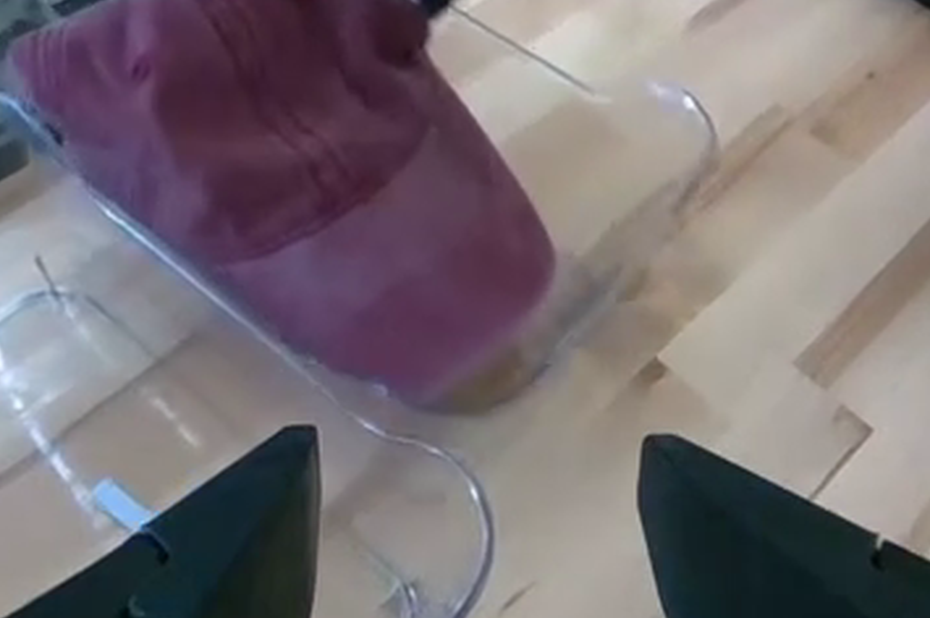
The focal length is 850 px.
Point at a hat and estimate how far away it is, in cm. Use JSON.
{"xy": [244, 100], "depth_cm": 30.6}
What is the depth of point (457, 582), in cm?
32.1
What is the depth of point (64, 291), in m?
0.38
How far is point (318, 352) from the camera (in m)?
0.33
